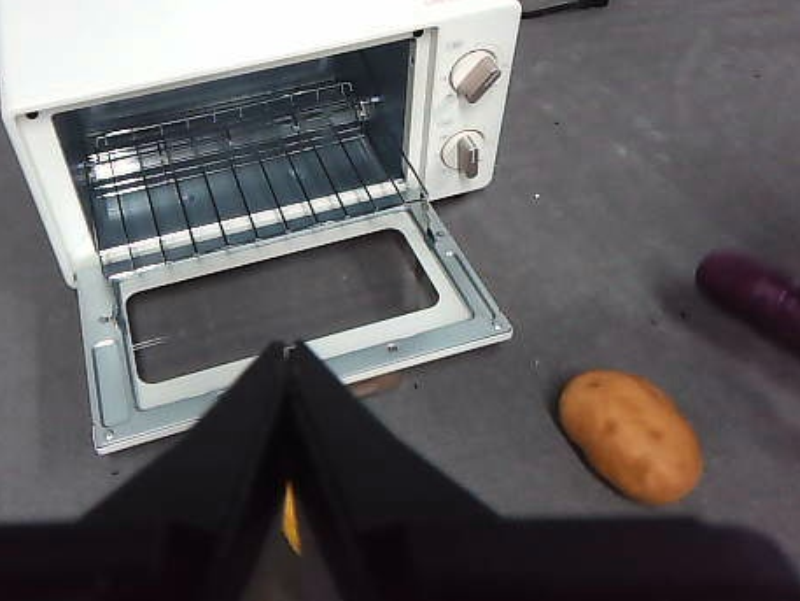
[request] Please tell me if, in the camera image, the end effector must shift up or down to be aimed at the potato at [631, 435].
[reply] Down.
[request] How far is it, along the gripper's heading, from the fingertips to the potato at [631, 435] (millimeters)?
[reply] 296mm.
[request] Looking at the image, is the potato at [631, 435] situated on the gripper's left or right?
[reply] Right.
